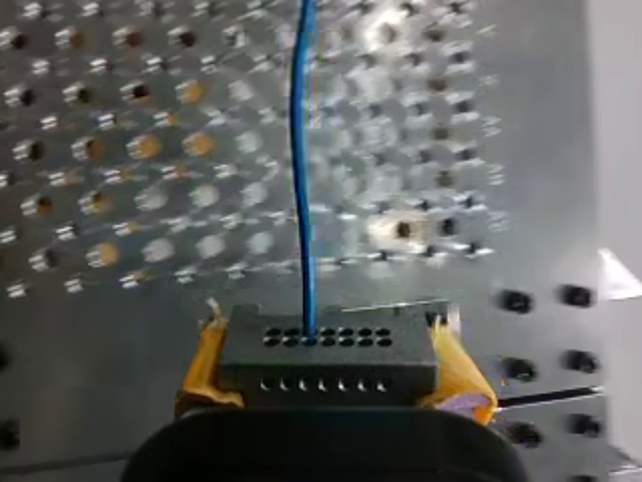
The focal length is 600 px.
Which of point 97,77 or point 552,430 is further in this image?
point 552,430

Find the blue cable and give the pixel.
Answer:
[299, 151]

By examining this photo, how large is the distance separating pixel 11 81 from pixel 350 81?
0.413 ft

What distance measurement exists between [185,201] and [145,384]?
73 millimetres

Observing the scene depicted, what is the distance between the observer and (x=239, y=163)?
0.238 meters

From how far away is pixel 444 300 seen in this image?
258mm

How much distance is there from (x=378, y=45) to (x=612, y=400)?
0.690 feet

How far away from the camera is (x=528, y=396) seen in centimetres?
26.9

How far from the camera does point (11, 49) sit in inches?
8.63

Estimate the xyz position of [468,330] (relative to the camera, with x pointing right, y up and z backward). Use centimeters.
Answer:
(6.4, -3.9, -26.1)

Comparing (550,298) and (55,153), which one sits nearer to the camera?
(55,153)

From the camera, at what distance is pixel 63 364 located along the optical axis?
228 mm

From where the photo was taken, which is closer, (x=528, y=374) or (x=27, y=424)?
(x=27, y=424)

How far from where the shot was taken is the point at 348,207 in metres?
0.247

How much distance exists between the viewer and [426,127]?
0.252 meters

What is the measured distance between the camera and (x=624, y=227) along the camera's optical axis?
298 mm

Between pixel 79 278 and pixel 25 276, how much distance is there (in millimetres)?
19

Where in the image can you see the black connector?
(328, 348)

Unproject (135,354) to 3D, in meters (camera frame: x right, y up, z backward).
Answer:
(-0.072, -0.044, -0.233)
